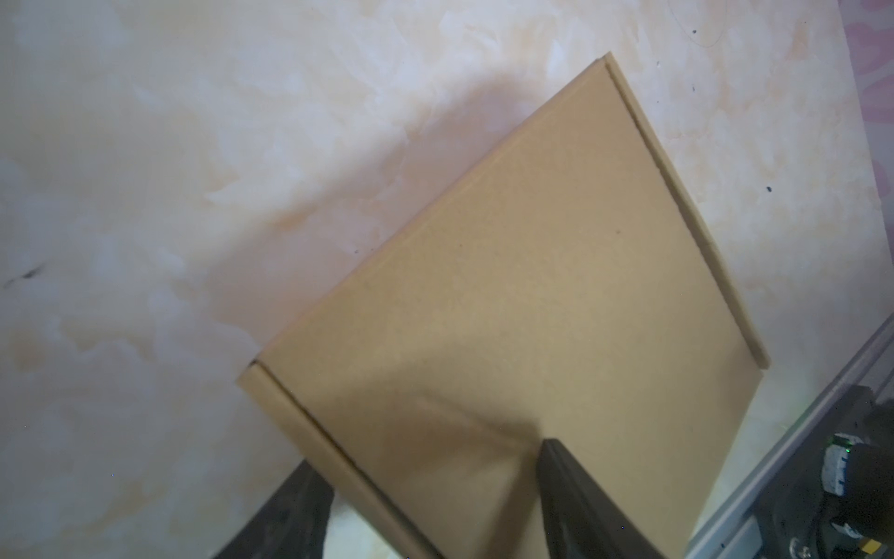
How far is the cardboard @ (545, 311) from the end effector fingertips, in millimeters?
Roughly 53 mm
